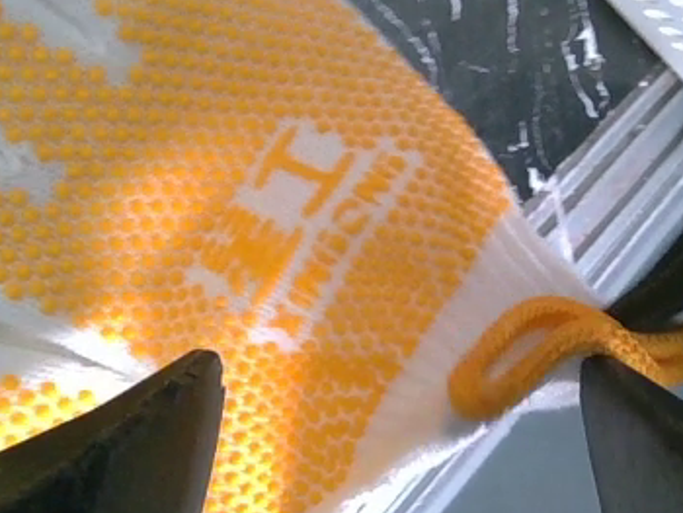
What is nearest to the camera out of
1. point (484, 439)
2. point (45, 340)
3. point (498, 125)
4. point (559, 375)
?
point (559, 375)

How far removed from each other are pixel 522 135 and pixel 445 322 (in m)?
0.138

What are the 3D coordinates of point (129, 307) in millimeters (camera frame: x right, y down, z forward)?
(-45, 11, 168)

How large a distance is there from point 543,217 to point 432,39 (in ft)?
0.345

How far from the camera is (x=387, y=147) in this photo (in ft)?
0.562

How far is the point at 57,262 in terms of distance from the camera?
15.9 cm

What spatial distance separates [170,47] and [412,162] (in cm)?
5.6

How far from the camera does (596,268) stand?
0.351 meters

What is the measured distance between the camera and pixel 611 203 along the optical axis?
1.128 ft

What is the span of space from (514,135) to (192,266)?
0.151 metres

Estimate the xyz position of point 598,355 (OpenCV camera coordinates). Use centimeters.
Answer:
(4.7, 1.8, 13.6)

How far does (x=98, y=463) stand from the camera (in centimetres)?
9.3

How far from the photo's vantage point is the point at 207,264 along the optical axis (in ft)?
0.560

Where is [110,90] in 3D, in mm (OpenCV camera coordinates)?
(-46, -33, 157)

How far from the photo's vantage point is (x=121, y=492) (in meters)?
0.101

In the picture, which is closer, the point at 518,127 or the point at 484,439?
the point at 518,127

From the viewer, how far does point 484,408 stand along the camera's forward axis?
128 mm

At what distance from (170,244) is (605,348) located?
0.094 m

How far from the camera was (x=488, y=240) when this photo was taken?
6.62 inches

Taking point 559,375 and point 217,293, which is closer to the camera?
point 559,375

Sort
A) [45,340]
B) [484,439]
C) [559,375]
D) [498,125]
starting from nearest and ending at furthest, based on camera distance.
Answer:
[559,375] < [45,340] < [498,125] < [484,439]

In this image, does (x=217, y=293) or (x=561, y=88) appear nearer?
(x=217, y=293)

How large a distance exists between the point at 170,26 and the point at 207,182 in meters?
0.033
